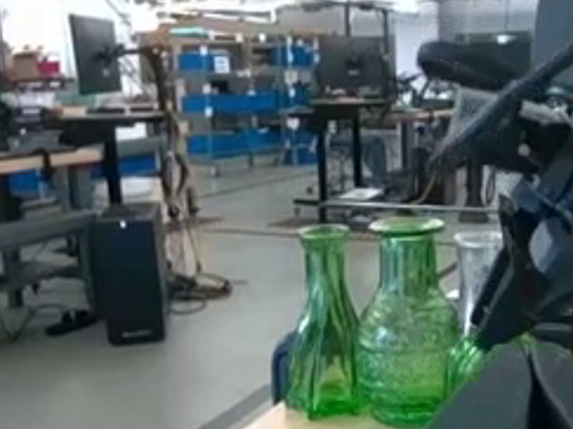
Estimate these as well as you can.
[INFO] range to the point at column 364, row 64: 5.28 meters
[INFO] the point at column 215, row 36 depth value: 5.44 meters
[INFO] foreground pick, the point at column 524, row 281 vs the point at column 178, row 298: the point at column 524, row 281
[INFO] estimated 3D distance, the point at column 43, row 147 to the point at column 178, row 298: 1.08 meters
